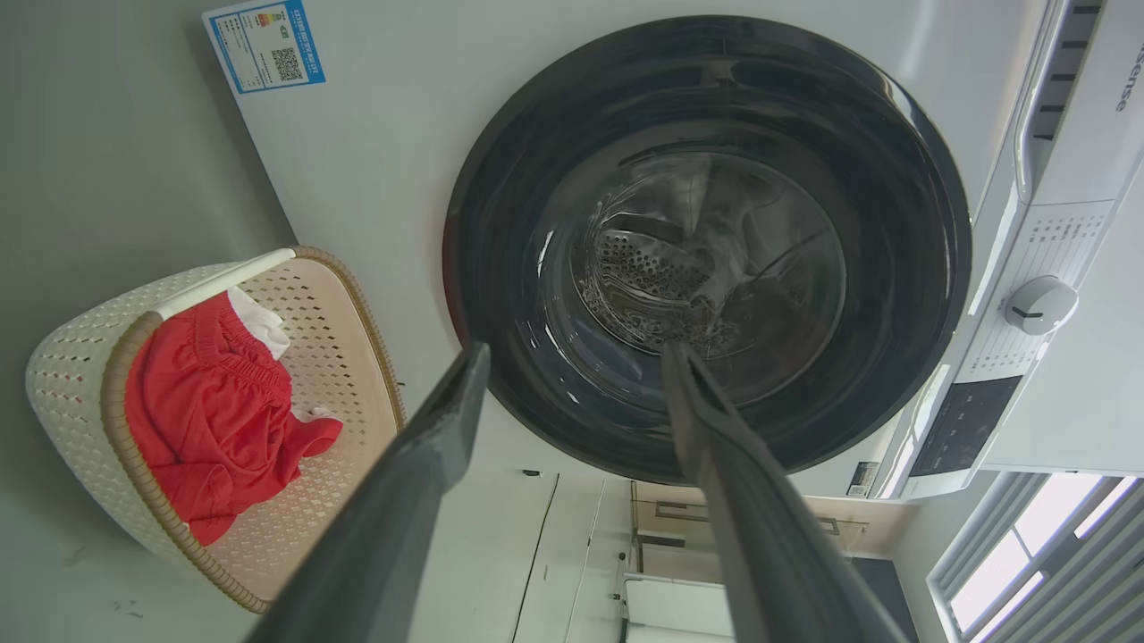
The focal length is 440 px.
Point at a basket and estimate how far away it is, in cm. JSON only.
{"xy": [296, 279], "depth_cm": 42.3}
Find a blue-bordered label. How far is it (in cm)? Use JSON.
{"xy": [264, 37], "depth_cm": 38.1}
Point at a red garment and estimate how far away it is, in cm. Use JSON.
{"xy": [224, 440], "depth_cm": 38.8}
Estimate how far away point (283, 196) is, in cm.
46.8
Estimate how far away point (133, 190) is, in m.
0.37
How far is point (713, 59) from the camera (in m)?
0.31
